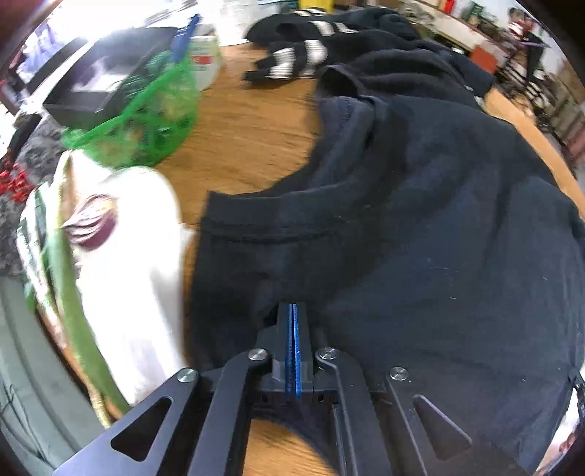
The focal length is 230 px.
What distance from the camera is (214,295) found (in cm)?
13.7

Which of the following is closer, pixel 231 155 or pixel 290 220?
pixel 290 220

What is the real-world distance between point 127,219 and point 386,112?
0.21 metres

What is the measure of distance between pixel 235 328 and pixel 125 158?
0.18 meters

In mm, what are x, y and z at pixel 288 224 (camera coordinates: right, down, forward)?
(-1, -15, 132)

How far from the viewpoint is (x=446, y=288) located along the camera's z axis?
117 mm

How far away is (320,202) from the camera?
0.13m

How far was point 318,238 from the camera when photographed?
0.13m

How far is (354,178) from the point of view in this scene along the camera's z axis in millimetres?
132

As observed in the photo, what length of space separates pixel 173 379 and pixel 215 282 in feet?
0.27

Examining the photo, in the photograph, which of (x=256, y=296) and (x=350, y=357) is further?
(x=256, y=296)

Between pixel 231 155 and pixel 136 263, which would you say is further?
pixel 231 155

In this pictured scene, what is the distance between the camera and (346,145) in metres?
0.13

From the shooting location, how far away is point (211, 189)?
17.1 cm

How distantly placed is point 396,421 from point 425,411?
0.01 metres

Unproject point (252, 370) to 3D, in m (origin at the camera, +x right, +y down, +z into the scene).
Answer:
(-0.013, 0.042, 0.070)

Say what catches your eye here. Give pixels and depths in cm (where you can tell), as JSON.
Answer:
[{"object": "dark navy garment", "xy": [421, 227], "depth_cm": 12.8}, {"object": "wooden table", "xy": [241, 139], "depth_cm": 18.3}, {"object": "green mesh bag", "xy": [146, 117]}]

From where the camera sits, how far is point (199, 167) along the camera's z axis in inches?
6.99
